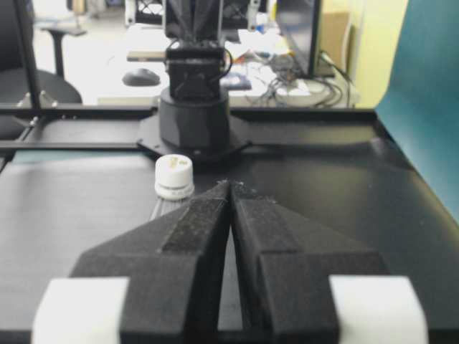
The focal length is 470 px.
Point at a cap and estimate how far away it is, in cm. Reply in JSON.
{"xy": [175, 175], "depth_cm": 37.5}
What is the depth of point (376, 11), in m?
2.943
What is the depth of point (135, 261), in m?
0.085
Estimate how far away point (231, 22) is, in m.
0.762
